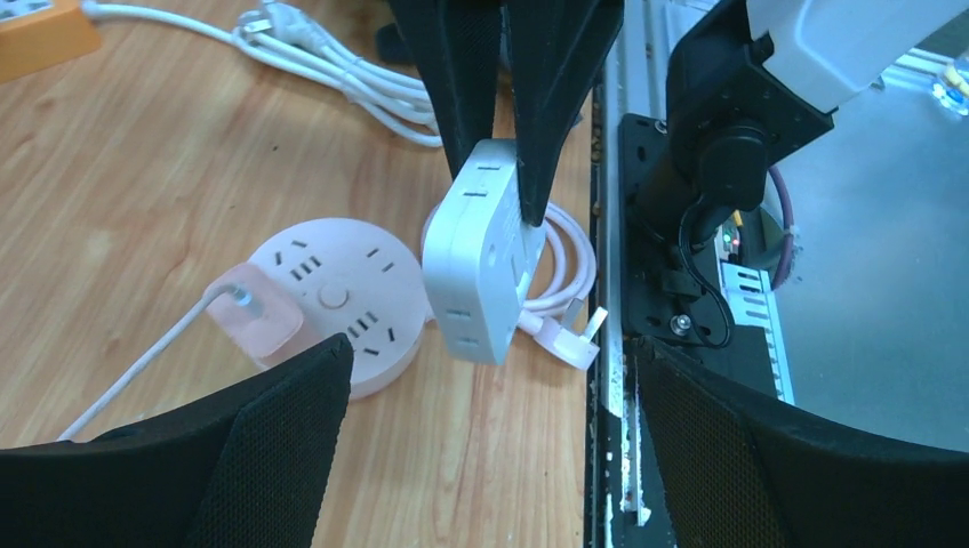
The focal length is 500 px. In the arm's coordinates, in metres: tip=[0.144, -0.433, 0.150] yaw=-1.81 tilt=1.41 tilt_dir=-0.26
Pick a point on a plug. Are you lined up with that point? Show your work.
Plug: at (570, 345)
Where the gripper would land, going straight down: (490, 340)
Offset right in the image ~ 0.060 m
Offset up in the image ~ 0.049 m
Image right, in the arm's axes = (cos(yaw), sin(yaw)) = (cos(-1.81), sin(-1.81)) = (-0.237, -0.972)
Image up, in the arm's axes = (-sin(yaw), cos(yaw)) = (0.972, -0.237)
Move = offset right * image right + offset up * image up = 0.060 * (-0.237, -0.972) + 0.049 * (0.972, -0.237) = (0.033, -0.070) m
New position = tip + move = (0.144, -0.433) + (0.033, -0.070) = (0.177, -0.503) m
Distance to move = sqrt(0.033**2 + (-0.070)**2) = 0.077 m
Lined up (within 0.02 m)? 0.077 >= 0.02, so no
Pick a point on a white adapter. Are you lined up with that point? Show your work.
White adapter: at (482, 244)
Where the gripper would land, going straight down: (490, 340)
Offset right in the image ~ -0.008 m
Offset up in the image ~ 0.012 m
Image right, in the arm's axes = (cos(yaw), sin(yaw)) = (cos(-1.81), sin(-1.81)) = (-0.237, -0.972)
Image up, in the arm's axes = (-sin(yaw), cos(yaw)) = (0.972, -0.237)
Move = offset right * image right + offset up * image up = -0.008 * (-0.237, -0.972) + 0.012 * (0.972, -0.237) = (0.014, 0.005) m
New position = tip + move = (0.144, -0.433) + (0.014, 0.005) = (0.158, -0.428) m
Distance to move = sqrt(0.014**2 + 0.005**2) = 0.015 m
Lined up (within 0.02 m)? 0.015 < 0.02, so yes
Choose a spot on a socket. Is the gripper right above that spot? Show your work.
Socket: at (48, 34)
Where the gripper would land, going straight down: (490, 340)
Offset right in the image ~ -0.281 m
Offset up in the image ~ 0.233 m
Image right, in the arm's axes = (cos(yaw), sin(yaw)) = (cos(-1.81), sin(-1.81)) = (-0.237, -0.972)
Image up, in the arm's axes = (-sin(yaw), cos(yaw)) = (0.972, -0.237)
Move = offset right * image right + offset up * image up = -0.281 * (-0.237, -0.972) + 0.233 * (0.972, -0.237) = (0.293, 0.218) m
New position = tip + move = (0.144, -0.433) + (0.293, 0.218) = (0.437, -0.215) m
Distance to move = sqrt(0.293**2 + 0.218**2) = 0.365 m
Lined up (within 0.02 m)? 0.365 >= 0.02, so no
